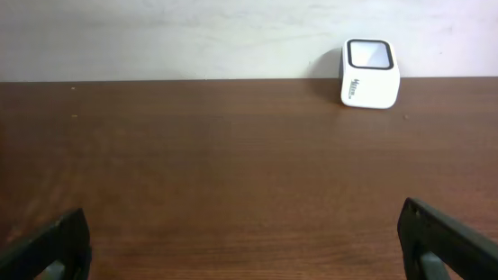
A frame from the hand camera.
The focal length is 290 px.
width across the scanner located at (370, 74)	0.094 m
